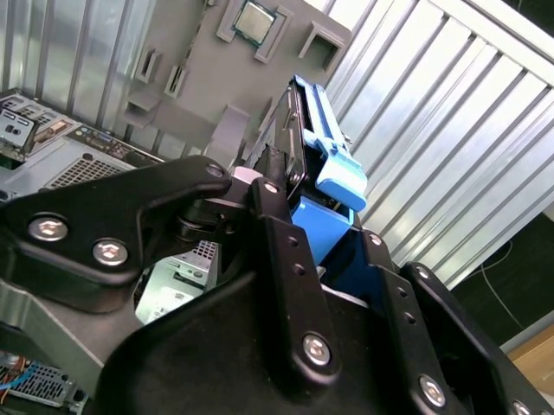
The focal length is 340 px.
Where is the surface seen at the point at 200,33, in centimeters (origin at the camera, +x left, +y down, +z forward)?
(8.6, -19.6, 38.6)

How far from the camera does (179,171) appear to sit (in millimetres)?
100

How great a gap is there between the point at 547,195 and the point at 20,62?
2.377 ft

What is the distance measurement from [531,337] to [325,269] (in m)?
0.98

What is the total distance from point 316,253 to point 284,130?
0.266 ft

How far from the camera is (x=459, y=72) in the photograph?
1.324 feet

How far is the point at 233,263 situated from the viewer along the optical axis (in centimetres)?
10.2

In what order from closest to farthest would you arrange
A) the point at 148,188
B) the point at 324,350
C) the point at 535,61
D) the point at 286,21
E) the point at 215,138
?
the point at 324,350
the point at 148,188
the point at 215,138
the point at 286,21
the point at 535,61

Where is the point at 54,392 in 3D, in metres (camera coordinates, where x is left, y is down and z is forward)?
(0.355, 0.299, 0.542)

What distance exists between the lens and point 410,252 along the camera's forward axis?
1.794ft

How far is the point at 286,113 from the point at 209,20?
24.9 centimetres

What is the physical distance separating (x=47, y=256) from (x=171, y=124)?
1.358 feet

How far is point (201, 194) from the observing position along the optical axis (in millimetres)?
99

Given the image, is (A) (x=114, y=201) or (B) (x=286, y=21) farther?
(B) (x=286, y=21)

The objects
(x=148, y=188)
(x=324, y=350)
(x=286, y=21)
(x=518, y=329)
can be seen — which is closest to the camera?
(x=324, y=350)

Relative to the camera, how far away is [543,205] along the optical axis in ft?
1.61

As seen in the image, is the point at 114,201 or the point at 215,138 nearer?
the point at 114,201

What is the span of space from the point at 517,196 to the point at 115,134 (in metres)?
0.57

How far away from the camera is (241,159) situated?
0.46 m

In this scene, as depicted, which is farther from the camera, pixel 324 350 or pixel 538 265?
pixel 538 265

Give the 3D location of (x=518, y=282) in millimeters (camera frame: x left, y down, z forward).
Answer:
(-994, 315, 1385)

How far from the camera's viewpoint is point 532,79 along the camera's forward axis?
0.41 meters

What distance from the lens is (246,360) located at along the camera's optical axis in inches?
2.46
